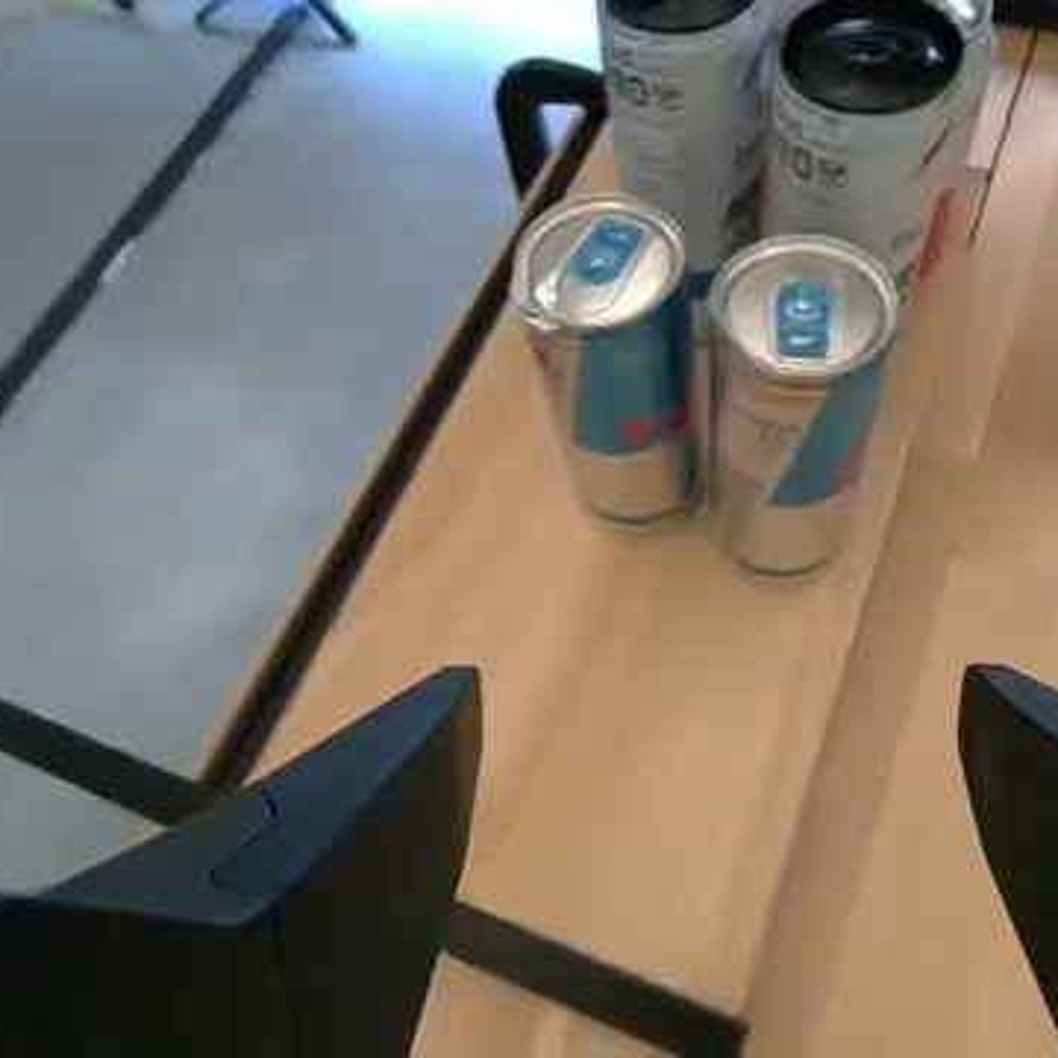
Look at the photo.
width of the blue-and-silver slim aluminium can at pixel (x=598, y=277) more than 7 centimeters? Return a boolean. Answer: false
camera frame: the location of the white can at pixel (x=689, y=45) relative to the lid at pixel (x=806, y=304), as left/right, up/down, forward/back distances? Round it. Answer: 3 centimeters left, then 9 centimeters up, then 3 centimeters forward
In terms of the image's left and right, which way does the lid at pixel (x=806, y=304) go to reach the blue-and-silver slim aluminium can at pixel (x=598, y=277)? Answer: left
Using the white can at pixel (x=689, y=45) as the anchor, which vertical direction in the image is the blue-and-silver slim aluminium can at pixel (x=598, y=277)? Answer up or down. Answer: down
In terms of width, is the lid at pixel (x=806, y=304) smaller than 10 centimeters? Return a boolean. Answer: true
